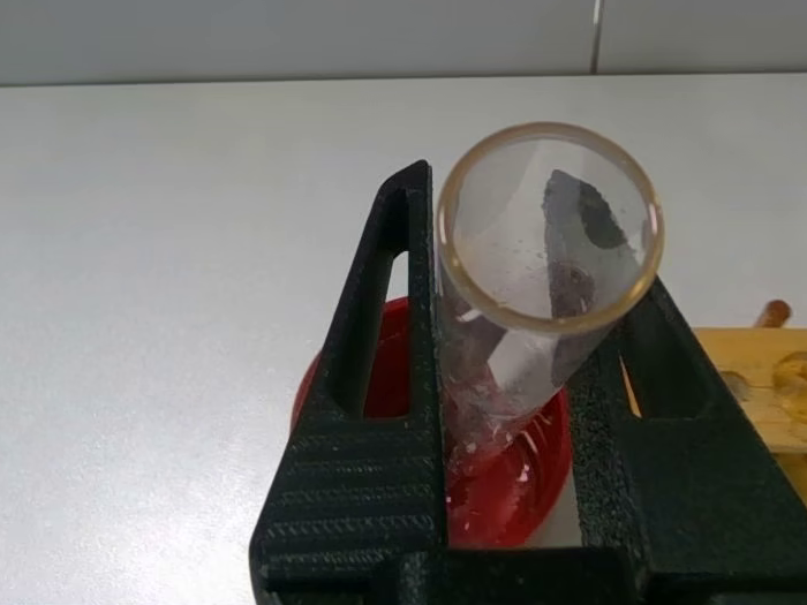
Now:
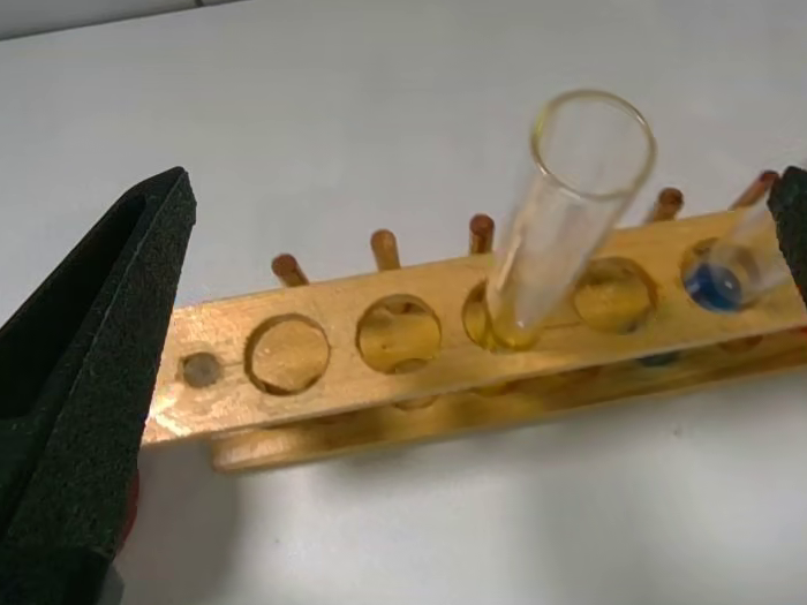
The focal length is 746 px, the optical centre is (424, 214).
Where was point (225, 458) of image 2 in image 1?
hidden
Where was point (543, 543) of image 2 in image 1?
out of view
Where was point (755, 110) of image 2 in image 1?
out of view
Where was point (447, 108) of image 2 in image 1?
out of view
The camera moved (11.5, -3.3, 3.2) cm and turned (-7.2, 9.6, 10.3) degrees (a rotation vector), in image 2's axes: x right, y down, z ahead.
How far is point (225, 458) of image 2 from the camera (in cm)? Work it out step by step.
In image 1: hidden, so can't triangulate
Depth ≈ 26.1 cm
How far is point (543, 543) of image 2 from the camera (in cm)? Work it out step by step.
In image 1: out of view, so can't triangulate
Depth ≈ 25.4 cm
